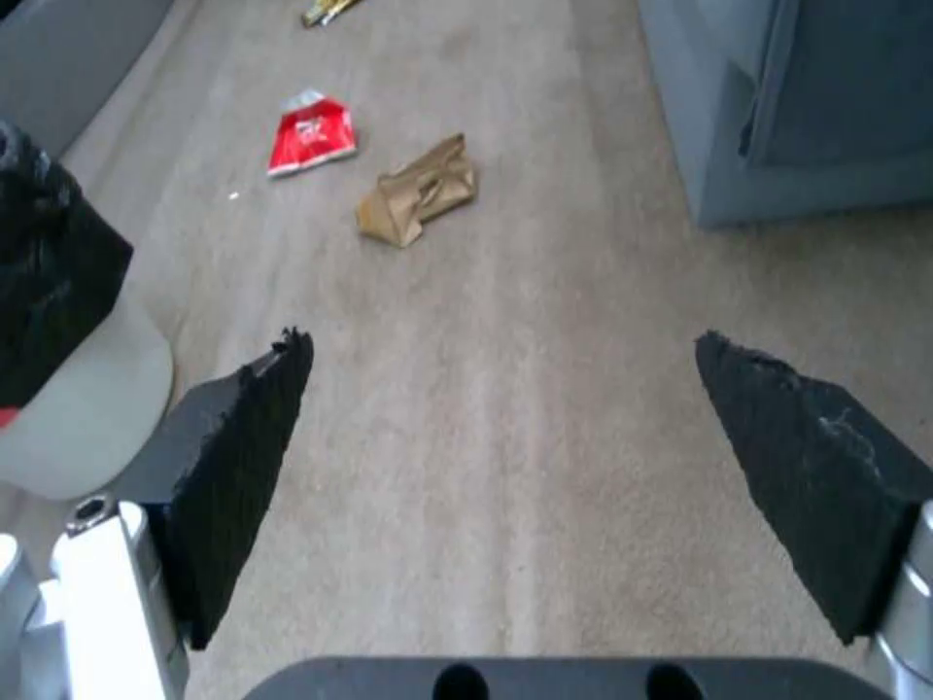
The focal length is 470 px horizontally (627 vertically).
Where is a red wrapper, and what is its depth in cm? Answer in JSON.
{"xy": [313, 131], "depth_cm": 80.8}
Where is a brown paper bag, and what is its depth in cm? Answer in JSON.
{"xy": [419, 191], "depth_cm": 67.7}
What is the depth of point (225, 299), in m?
0.711
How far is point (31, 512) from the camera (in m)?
0.601
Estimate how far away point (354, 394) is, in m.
0.580
